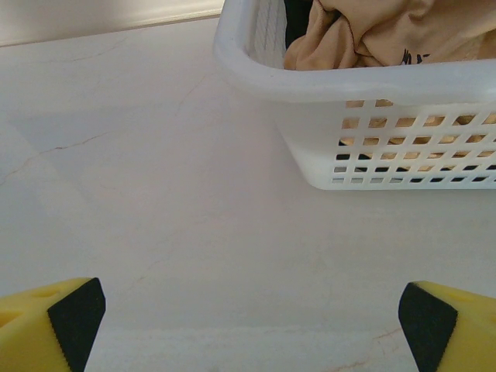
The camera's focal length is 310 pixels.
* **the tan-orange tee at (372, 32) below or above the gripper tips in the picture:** above
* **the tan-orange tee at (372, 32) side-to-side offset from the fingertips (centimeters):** right by 7
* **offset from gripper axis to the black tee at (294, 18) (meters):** right by 0.03 and up by 0.08
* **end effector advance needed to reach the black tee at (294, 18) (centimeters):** 18
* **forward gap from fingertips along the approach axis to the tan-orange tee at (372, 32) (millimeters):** 130
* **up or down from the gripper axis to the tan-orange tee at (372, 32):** up
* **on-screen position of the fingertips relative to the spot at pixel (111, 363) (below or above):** above
